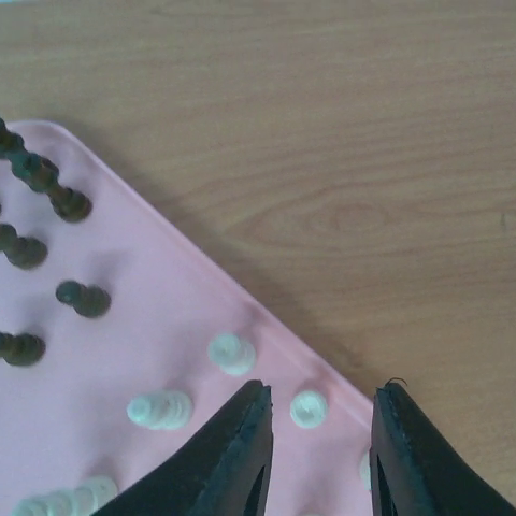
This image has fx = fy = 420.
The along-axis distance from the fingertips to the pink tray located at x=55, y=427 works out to 6 cm.
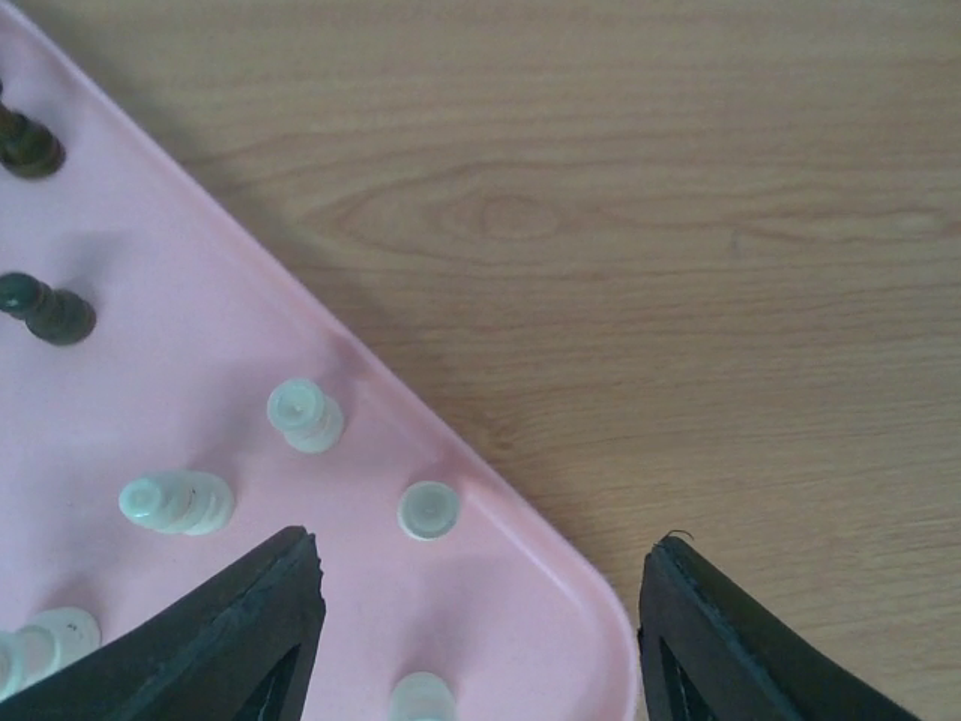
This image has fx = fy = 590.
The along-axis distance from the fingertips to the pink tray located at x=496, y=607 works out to 5 cm.
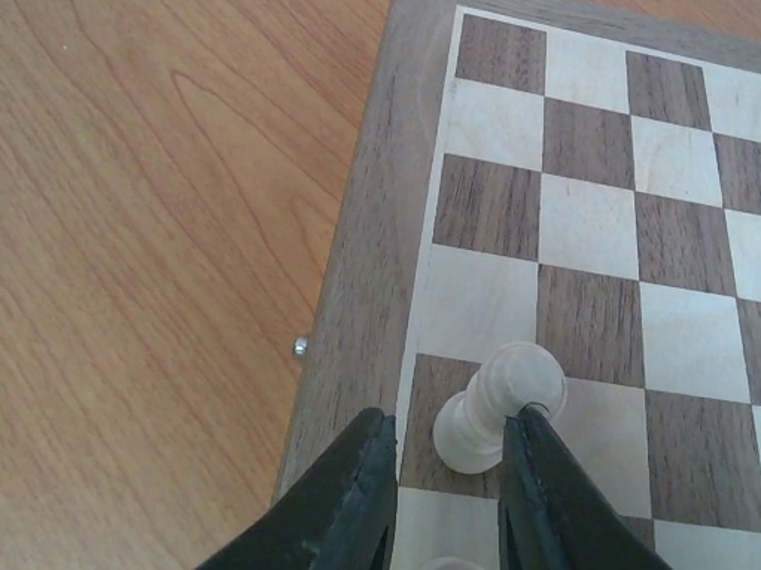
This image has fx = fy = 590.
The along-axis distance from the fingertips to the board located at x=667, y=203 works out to 10 cm.
